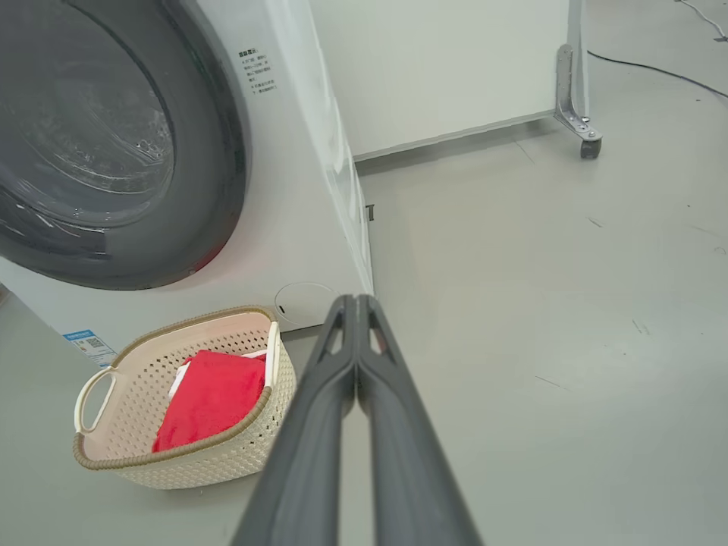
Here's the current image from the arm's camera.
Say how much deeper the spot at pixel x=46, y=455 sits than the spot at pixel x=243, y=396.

10.8 centimetres

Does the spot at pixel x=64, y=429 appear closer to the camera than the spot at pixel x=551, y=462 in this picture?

no

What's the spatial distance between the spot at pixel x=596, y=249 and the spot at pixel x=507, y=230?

15.9 centimetres

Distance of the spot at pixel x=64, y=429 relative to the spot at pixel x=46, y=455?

4.9 centimetres

